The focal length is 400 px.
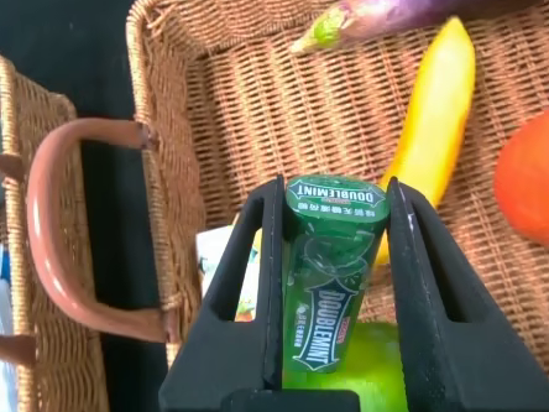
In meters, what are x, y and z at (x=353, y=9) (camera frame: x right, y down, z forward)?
(0.051, -0.127, 0.258)

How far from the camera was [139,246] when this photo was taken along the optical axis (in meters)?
0.30

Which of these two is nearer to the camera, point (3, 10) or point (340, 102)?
point (340, 102)

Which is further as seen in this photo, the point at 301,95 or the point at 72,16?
the point at 72,16

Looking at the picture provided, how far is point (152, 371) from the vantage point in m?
0.27

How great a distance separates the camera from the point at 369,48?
28.2 centimetres

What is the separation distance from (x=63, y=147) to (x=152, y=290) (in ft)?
0.44

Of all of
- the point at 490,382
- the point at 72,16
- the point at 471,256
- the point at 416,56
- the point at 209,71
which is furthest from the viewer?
the point at 72,16

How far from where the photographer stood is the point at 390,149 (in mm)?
263

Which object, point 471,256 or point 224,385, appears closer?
point 224,385

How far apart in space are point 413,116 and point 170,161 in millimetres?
147

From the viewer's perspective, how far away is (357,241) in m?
0.11

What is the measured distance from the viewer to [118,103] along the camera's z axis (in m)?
0.33

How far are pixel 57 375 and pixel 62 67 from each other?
250 mm

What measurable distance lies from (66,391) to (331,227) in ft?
0.72

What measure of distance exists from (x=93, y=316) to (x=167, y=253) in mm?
53

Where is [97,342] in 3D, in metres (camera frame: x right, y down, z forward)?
(-0.120, 0.092, 0.278)

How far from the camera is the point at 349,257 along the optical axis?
0.11m

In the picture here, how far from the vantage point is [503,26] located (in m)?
0.26

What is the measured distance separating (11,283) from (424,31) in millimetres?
305

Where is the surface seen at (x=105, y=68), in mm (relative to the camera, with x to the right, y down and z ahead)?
(-138, -113, 342)

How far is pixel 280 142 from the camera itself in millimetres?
284

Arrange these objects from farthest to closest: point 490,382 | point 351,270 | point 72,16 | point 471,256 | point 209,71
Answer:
point 72,16
point 209,71
point 471,256
point 351,270
point 490,382
